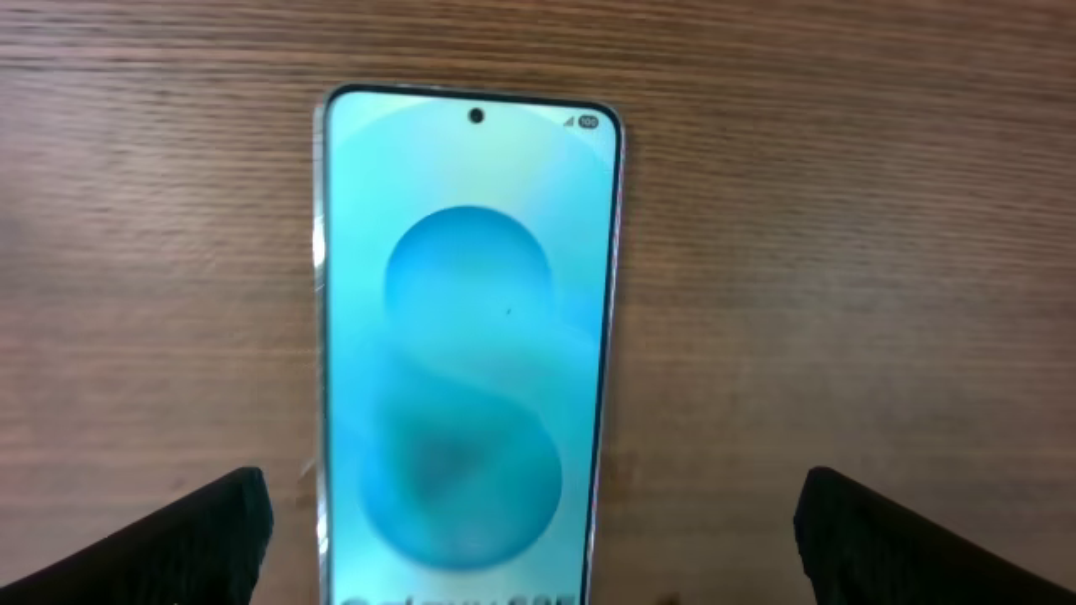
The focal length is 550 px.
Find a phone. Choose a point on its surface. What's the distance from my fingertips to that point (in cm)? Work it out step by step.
Where the fingertips would meet: at (533, 497), depth ~ 9.5 cm
Phone: at (468, 178), depth ~ 12.6 cm
Forward = object depth - fingertip depth = 12.6 - 9.5 = 3.1 cm
Right of the fingertips ~ -1.5 cm
Down from the fingertips ~ -6.3 cm
Distance = sqrt(forward**2 + right**2 + down**2) = sqrt(3.1**2 + (-1.5)**2 + (-6.3)**2) = 7.2 cm
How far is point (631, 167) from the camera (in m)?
0.139
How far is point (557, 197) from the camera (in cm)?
13.0
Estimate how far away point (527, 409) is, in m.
0.138
